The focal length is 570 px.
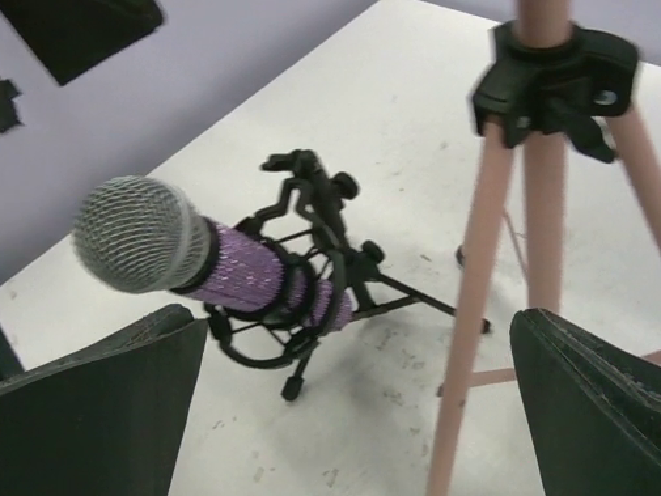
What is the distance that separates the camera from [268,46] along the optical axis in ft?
2.696

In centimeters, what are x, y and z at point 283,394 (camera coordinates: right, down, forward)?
(-3.9, 12.3, 47.9)

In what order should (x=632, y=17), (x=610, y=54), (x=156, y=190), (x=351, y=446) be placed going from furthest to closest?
(x=632, y=17), (x=351, y=446), (x=156, y=190), (x=610, y=54)

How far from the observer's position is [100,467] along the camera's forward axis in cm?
9.6

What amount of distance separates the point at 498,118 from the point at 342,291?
179 millimetres

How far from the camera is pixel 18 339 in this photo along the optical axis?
0.631 metres

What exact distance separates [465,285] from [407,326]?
25.4cm

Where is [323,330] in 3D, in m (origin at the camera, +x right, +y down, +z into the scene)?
(-0.003, 0.048, 0.336)

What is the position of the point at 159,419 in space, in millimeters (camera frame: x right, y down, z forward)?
(-36, 36, 121)

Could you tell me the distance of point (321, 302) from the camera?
34.1 centimetres

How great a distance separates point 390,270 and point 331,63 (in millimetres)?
383

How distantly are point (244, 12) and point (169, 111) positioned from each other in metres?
0.168

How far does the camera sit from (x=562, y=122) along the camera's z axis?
0.636 feet

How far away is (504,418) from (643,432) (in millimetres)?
367

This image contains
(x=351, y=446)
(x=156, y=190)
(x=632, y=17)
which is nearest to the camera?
(x=156, y=190)

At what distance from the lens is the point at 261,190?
66.8 centimetres

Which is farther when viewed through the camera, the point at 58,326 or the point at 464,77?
the point at 464,77

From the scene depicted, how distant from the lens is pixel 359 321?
0.514 m

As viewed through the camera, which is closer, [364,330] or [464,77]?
[364,330]

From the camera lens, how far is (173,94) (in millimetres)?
764

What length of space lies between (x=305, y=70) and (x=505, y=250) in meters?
0.433

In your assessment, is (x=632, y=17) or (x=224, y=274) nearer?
(x=224, y=274)

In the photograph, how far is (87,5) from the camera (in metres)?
0.249
